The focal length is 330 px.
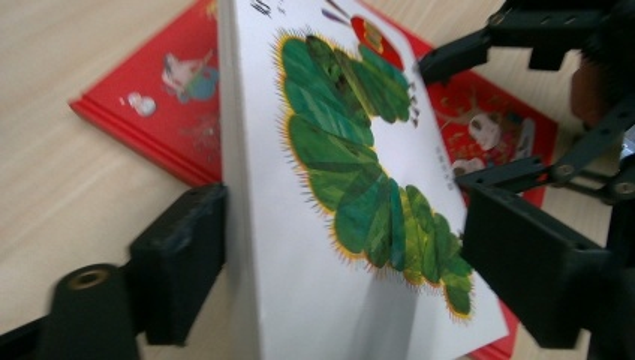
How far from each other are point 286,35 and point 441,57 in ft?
0.358

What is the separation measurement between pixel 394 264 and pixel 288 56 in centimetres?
8.1

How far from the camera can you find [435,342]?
113mm

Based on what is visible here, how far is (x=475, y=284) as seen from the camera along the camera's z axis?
0.143m

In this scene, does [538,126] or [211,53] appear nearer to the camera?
[211,53]

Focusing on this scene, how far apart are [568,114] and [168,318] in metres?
0.294

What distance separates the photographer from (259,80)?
0.110 meters

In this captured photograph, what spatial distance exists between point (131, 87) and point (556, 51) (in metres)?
0.224

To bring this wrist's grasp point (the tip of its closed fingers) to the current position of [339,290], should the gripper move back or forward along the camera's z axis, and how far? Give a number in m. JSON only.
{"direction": "back", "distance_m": 0.019}

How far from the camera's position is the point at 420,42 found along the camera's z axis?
23.2cm

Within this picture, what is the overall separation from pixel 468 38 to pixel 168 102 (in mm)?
169

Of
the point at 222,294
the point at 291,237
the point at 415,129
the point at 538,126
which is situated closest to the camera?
the point at 291,237

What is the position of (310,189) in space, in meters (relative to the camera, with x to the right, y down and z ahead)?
(-0.002, 0.003, 0.103)

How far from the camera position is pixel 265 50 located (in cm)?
11.4

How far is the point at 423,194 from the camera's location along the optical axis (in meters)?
0.145

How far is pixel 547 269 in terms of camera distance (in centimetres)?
6.7

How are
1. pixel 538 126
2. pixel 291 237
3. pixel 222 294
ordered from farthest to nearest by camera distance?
pixel 538 126
pixel 222 294
pixel 291 237

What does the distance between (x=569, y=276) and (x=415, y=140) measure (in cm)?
11.0

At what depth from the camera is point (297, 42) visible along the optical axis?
0.130 metres

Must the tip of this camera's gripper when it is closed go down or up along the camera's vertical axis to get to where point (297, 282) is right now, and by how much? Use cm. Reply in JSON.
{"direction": "down", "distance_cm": 2.0}

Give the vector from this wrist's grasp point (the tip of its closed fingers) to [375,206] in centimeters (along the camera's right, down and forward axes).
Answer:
(1.1, 0.2, 0.5)

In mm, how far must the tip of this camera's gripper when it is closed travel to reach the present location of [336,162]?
14

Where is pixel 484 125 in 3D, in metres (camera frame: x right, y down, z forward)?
(0.109, -0.036, 0.212)

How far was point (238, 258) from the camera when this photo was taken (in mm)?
79

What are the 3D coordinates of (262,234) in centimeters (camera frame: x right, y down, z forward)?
(-1.5, 1.5, 8.8)

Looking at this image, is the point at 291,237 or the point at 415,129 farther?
the point at 415,129

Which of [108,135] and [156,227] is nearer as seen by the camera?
[156,227]
